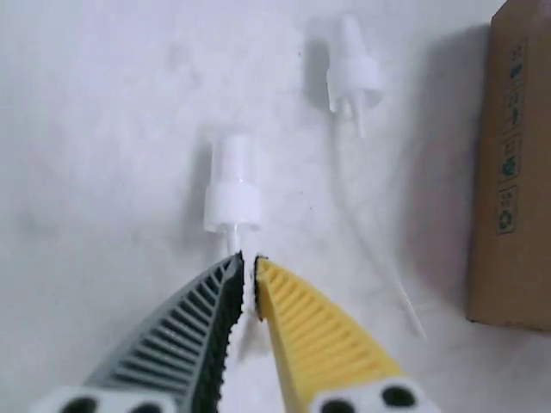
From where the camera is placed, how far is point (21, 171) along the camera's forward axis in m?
0.16

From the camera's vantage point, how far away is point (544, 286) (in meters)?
0.13

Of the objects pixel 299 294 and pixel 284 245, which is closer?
pixel 299 294

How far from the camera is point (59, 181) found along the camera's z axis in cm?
16.1

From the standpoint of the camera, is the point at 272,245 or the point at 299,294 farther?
the point at 272,245

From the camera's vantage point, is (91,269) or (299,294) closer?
(299,294)

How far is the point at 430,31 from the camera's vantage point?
19.9cm

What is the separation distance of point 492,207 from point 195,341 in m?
0.13

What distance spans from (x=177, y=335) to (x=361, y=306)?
9.3cm

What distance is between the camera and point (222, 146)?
16.1cm

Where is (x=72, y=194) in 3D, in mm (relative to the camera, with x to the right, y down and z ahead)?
(-84, -5, 161)

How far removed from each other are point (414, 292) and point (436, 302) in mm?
10

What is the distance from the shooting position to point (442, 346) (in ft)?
0.53

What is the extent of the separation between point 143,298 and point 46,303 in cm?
3.6

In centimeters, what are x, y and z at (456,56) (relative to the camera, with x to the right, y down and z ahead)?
(9.1, -7.6, 19.7)

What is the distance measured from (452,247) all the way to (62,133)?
0.18m

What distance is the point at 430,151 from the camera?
0.18 m

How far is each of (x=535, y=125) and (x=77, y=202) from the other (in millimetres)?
182

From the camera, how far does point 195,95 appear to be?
6.98 inches

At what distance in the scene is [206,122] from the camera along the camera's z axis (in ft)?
0.57

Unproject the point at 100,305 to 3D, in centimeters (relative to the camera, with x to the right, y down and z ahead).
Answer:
(-6.8, 3.8, 15.2)
